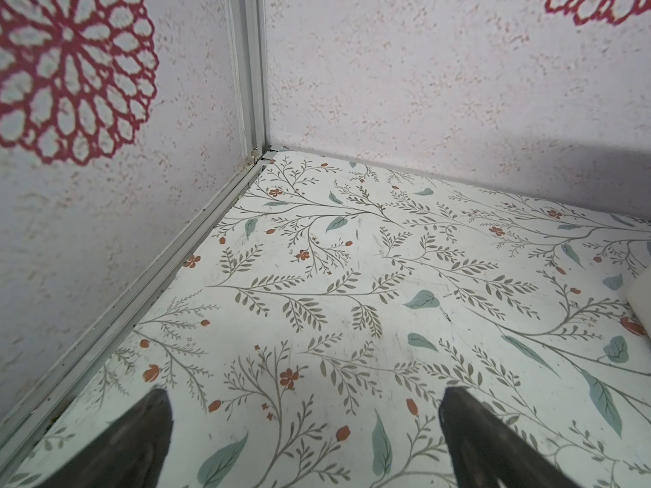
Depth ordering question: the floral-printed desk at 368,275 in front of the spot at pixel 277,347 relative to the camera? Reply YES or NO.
NO
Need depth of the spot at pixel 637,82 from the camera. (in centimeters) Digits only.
33.4
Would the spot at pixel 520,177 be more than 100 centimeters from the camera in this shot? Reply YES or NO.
NO
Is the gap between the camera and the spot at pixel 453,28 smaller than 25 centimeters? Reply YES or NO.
NO
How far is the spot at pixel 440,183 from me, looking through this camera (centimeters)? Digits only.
39.8
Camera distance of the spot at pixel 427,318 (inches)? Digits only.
9.7
